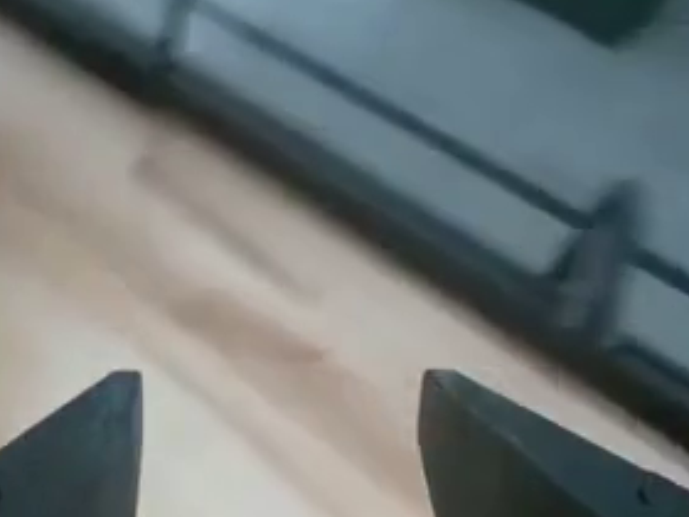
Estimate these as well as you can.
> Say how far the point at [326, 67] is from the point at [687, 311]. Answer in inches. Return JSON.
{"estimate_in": 39}
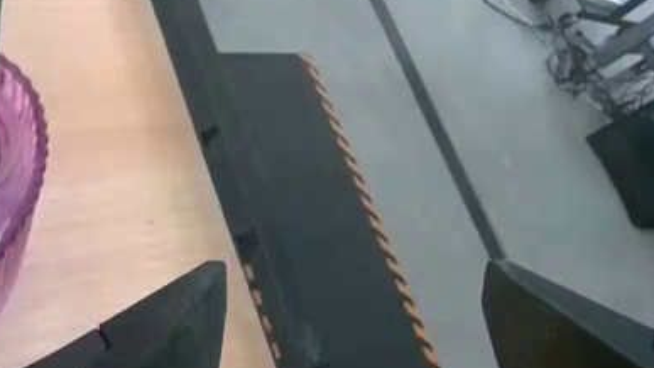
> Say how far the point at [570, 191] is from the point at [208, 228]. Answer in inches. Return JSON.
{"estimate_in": 88}
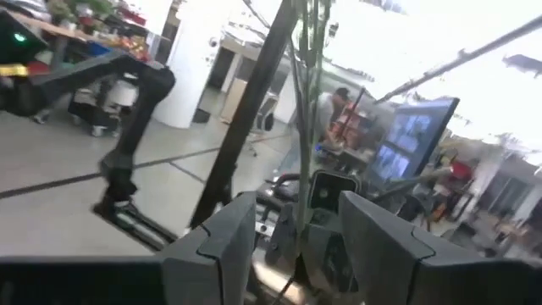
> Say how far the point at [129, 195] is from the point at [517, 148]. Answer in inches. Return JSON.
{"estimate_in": 206}
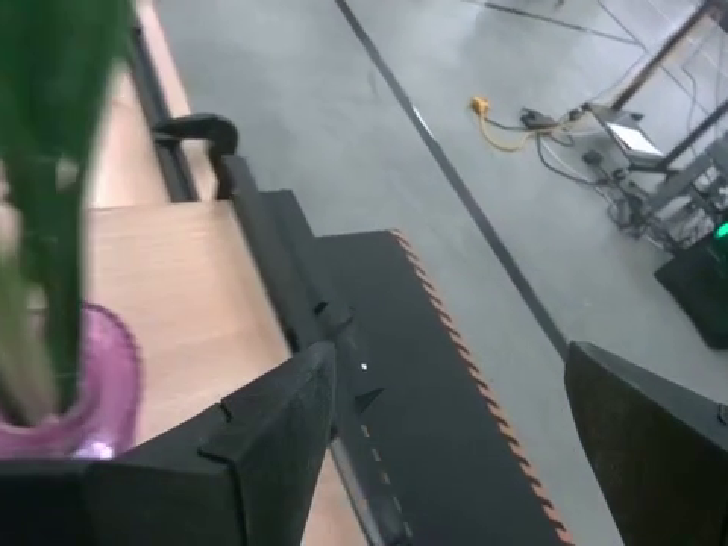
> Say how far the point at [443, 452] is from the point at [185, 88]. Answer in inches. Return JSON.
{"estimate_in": 62}
